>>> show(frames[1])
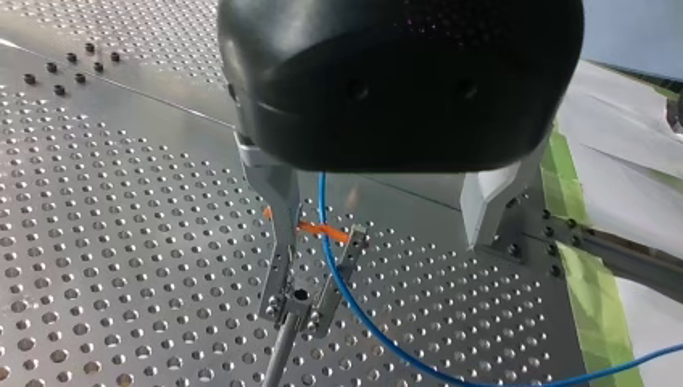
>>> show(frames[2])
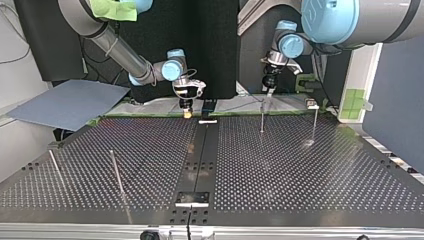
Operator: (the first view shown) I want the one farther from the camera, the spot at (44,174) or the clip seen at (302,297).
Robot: That would be the spot at (44,174).
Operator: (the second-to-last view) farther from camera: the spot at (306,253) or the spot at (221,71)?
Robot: The spot at (221,71) is more distant.
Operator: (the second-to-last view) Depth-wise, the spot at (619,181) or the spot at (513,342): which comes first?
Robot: The spot at (513,342), by the look of it.
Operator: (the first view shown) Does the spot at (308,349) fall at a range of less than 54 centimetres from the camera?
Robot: Yep
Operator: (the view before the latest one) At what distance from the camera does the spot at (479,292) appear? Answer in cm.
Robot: Approximately 41.5 centimetres.
